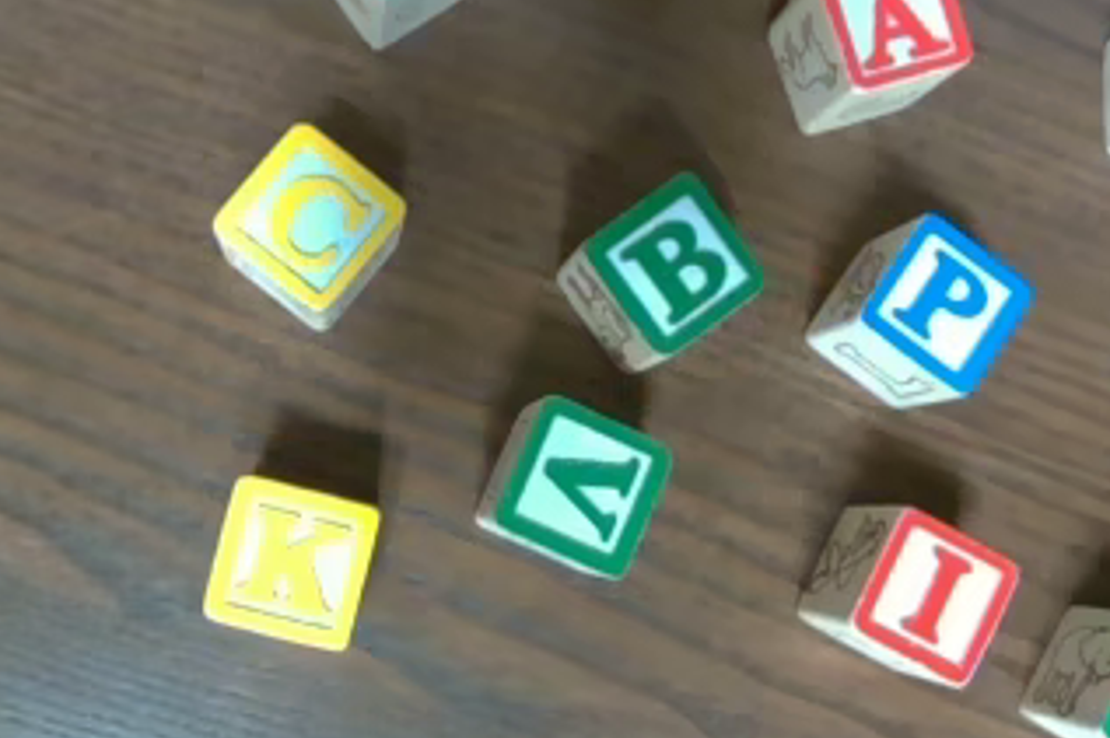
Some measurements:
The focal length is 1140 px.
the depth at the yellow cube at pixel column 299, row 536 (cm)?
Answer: about 23.0 cm
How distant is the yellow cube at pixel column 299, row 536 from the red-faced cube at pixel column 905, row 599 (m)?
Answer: about 0.128 m
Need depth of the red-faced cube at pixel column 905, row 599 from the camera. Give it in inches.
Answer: about 9.5 in
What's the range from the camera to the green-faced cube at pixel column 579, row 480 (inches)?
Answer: about 9.3 in
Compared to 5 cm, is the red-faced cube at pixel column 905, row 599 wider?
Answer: no
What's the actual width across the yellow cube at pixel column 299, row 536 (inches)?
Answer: about 1.1 in
